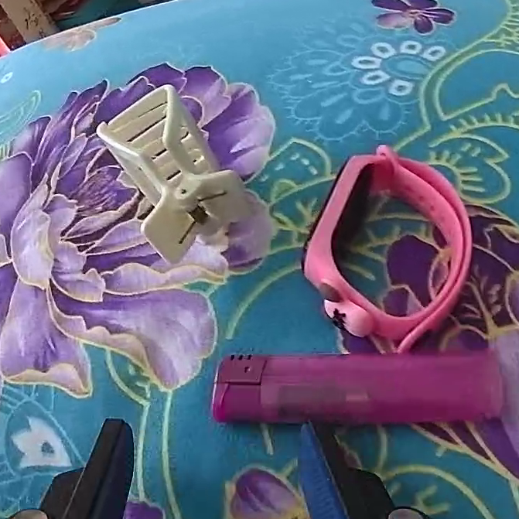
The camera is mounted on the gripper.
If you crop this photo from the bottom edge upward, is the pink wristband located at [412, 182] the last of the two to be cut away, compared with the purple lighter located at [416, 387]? Yes
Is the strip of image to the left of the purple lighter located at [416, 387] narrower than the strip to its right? No
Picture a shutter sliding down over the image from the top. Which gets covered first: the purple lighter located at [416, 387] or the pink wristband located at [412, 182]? The pink wristband
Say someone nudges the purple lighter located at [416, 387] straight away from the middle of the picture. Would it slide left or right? Right
